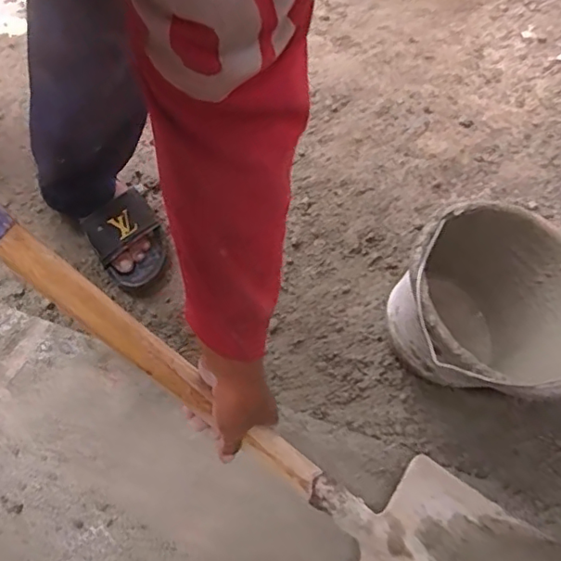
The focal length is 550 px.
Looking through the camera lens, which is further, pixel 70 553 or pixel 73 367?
pixel 73 367

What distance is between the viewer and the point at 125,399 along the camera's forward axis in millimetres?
745

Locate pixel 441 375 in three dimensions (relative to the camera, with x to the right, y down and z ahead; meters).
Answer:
(0.187, 0.117, 0.754)

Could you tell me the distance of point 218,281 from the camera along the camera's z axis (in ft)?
1.291

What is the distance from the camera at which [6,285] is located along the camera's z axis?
79.0 cm

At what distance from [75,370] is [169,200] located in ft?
1.500

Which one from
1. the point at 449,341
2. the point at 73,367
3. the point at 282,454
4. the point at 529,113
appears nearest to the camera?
the point at 282,454

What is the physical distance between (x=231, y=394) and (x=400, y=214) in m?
0.522

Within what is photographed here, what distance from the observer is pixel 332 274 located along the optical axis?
877 millimetres

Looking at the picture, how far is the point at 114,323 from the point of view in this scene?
1.618ft

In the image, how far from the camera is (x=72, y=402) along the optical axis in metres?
0.719

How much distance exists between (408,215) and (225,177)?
641mm

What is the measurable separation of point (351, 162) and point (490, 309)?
302mm

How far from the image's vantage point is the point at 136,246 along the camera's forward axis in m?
0.818

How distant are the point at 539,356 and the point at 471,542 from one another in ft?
0.818

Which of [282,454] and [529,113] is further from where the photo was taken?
[529,113]

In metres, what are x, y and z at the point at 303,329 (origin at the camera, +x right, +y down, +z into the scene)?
(0.021, 0.072, 0.847)

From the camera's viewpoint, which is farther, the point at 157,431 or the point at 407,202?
the point at 407,202

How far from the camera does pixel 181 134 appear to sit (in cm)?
30.9

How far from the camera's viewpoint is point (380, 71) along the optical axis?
1040mm

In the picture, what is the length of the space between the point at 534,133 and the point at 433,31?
27.7 centimetres

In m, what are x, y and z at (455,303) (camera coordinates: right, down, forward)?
(0.234, 0.032, 0.871)

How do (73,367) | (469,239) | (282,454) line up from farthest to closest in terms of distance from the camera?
1. (469,239)
2. (73,367)
3. (282,454)
